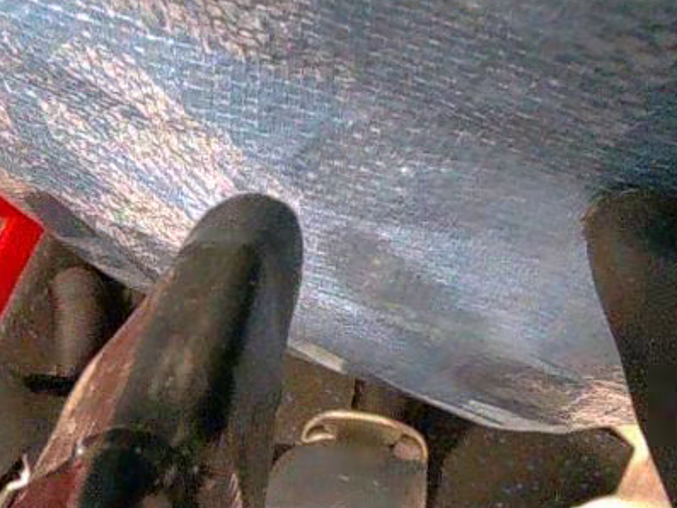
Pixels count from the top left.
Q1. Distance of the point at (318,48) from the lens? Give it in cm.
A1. Maybe 8.2 centimetres.

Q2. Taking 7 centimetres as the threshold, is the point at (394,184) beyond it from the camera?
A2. Yes.

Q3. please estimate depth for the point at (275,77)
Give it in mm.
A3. The depth is 93 millimetres.

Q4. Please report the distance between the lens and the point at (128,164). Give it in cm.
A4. 16.6 centimetres, roughly.

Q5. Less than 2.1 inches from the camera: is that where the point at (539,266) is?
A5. No.

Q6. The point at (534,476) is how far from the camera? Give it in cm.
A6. Estimated at 61.6 centimetres.

